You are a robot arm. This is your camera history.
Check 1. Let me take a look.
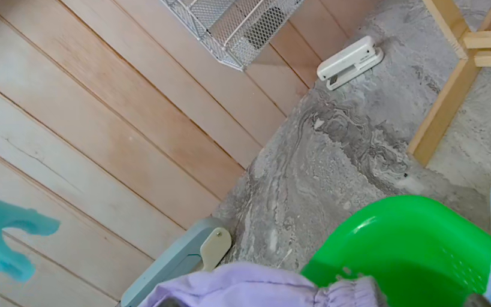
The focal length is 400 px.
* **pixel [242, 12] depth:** 61.0 centimeters
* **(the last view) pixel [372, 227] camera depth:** 28.3 centimeters
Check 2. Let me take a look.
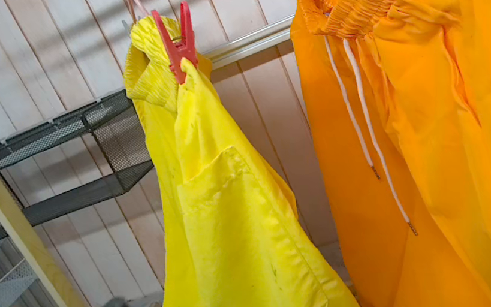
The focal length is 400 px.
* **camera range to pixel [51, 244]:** 99.0 centimeters
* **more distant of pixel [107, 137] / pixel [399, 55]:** pixel [107, 137]
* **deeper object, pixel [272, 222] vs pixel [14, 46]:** pixel [14, 46]
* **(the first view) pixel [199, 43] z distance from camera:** 67.9 centimeters
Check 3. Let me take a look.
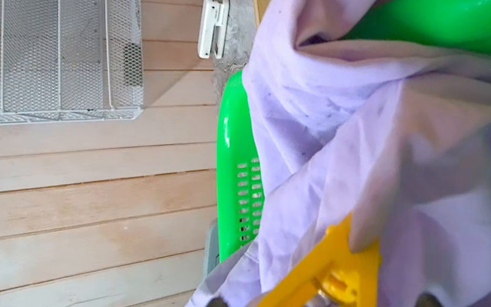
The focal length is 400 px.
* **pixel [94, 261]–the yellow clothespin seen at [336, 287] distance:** 73.0 centimeters
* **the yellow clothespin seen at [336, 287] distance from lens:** 10.9 centimeters
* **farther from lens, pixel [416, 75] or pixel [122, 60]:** pixel [122, 60]
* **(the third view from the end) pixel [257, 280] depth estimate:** 25.9 centimeters
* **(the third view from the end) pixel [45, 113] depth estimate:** 64.7 centimeters
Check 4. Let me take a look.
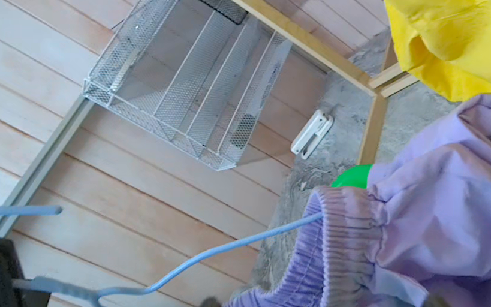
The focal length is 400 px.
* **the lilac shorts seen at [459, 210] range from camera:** 23.8 centimeters
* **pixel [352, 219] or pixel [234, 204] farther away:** pixel [234, 204]
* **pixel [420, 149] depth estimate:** 28.0 centimeters
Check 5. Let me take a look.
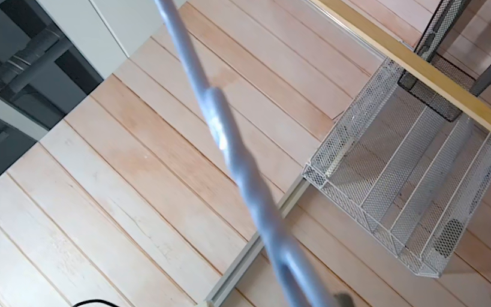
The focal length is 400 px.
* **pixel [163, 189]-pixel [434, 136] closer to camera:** pixel [434, 136]
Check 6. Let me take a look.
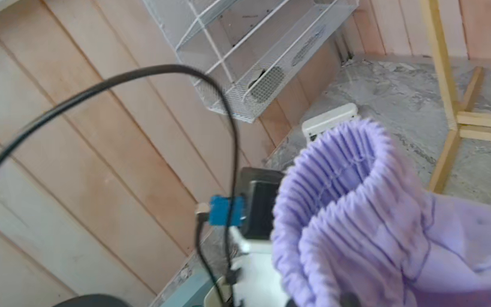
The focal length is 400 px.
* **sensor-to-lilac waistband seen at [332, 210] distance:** 11.0 centimeters
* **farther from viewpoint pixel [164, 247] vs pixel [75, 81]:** pixel [164, 247]
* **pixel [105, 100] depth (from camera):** 61.6 centimeters
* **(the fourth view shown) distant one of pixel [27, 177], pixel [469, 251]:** pixel [27, 177]
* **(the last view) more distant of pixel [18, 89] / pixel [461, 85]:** pixel [461, 85]
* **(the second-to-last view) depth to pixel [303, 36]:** 97.4 centimeters
